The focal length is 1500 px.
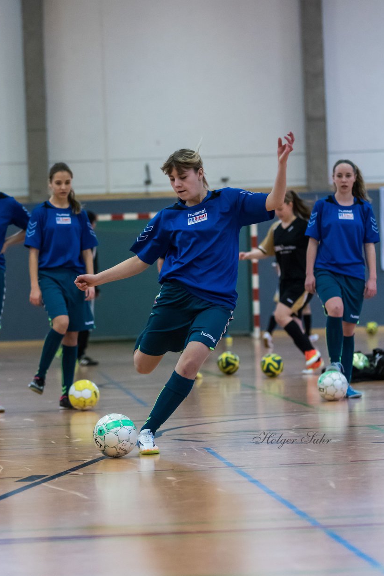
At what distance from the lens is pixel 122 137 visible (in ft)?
91.5

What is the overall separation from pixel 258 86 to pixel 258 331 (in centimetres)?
491

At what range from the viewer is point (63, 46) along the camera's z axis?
90.5 ft

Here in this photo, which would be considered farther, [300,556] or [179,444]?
[179,444]

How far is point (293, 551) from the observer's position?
442 centimetres

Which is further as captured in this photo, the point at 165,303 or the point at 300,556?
the point at 165,303

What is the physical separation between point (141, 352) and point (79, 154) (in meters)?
19.9

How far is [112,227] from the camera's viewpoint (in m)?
26.3

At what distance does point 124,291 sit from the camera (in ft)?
86.1

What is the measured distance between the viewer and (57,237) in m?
11.3

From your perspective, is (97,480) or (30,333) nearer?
(97,480)

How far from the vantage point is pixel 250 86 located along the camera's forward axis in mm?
28237

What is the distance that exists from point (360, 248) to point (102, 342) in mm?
15490

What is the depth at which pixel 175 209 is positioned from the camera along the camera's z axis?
26.7ft

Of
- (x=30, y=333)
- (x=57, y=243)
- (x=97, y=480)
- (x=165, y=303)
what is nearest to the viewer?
(x=97, y=480)

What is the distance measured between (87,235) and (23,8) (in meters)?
16.3

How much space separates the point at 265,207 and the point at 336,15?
21118mm

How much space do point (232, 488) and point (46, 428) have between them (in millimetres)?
3746

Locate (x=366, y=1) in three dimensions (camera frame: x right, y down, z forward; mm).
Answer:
(3312, -5428, 28550)

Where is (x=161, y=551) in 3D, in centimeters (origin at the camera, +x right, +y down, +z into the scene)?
(-9, 79, 450)

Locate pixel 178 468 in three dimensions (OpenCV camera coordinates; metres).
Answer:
(-0.06, 0.82, 6.87)

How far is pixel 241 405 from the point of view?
36.2 feet

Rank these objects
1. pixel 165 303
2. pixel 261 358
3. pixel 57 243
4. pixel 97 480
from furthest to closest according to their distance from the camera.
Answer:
1. pixel 261 358
2. pixel 57 243
3. pixel 165 303
4. pixel 97 480
